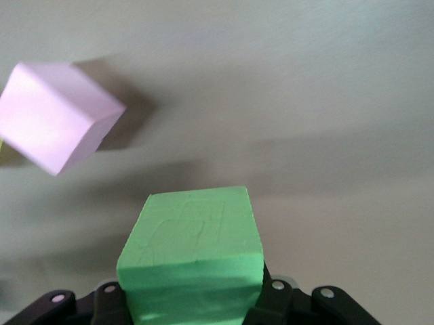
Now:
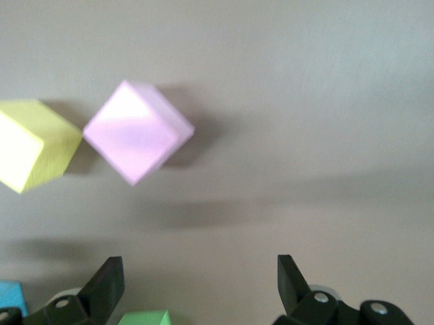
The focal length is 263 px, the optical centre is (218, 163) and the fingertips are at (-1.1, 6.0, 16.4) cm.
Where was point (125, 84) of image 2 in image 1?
[20, 67]
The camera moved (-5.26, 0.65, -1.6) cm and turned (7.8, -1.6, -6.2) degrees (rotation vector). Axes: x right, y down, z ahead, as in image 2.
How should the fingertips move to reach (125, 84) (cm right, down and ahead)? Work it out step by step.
Same point in image 1: (20, 67)
Lens distortion: small
With the camera's turn undone = (20, 67) rotated by (-7.8, 1.6, 6.2) degrees = (48, 88)
Disparity in x = 48 - 125 = -77 px
Pixels from centre = 48 - 218 = -170 px
Depth = (focal length * move right - pixels from centre * move ahead) / disparity = (263 * (-5.26) - (-170) * (-1.6)) / (-77) = (-1383.38 - 272) / (-77) = -1655.38 / (-77) = 21.5 cm
Right of the camera = (x - centre x) * depth / focal length = (125 - 218) * 21.5 / 263 = -7.6 cm
Down from the camera = (y - centre y) * depth / focal length = (84 - 163) * 21.5 / 263 = -6.5 cm
Offset = (right, down, depth) - fingertips = (-7.6, -6.5, 21.5) - (-1.1, 6.0, 16.4) = (-6.5, -12.5, 5.1) cm
Is that point where the fingertips would close? no
